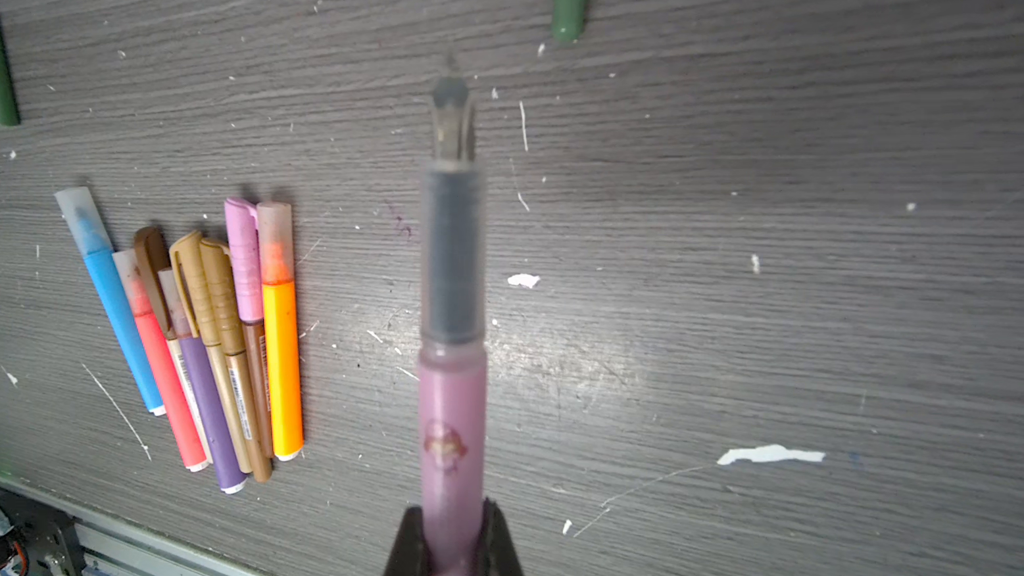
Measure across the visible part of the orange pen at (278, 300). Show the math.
Physical size ≈ 13.1 cm
Endpoints: (273, 202), (287, 459)
Size in the image = √((287 - 273)² + (459 - 202)²) = 257 px
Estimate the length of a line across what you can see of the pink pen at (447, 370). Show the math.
Physical size ≈ 1.1 cm
Endpoints: (418, 370), (486, 372)
Size in the image = √((486 - 418)² + (372 - 370)²) = 68 px
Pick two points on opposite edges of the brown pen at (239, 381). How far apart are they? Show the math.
Physical size ≈ 13.5 cm
Endpoints: (212, 240), (259, 481)
Size in the image = √((259 - 212)² + (481 - 240)²) = 246 px
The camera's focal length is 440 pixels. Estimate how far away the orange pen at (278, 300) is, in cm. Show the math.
Distance from the camera = focal length × physical size / size in the image = 440 × 13.1 / 257 = 22.4 cm
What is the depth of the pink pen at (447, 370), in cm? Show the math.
Distance from the camera = focal length × physical size / size in the image = 440 × 1.1 / 68 = 7.1 cm
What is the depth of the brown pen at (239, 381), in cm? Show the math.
Distance from the camera = focal length × physical size / size in the image = 440 × 13.5 / 246 = 24.1 cm
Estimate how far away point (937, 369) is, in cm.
14.4
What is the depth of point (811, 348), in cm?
15.5
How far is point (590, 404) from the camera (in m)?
0.19
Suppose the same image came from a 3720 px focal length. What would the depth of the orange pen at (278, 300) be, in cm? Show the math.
Distance from the camera = focal length × physical size / size in the image = 3720 × 13.1 / 257 = 189.6 cm
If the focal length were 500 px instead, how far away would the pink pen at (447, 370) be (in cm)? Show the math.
Distance from the camera = focal length × physical size / size in the image = 500 × 1.1 / 68 = 8.1 cm
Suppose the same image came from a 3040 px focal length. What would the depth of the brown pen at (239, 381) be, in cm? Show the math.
Distance from the camera = focal length × physical size / size in the image = 3040 × 13.5 / 246 = 166.8 cm
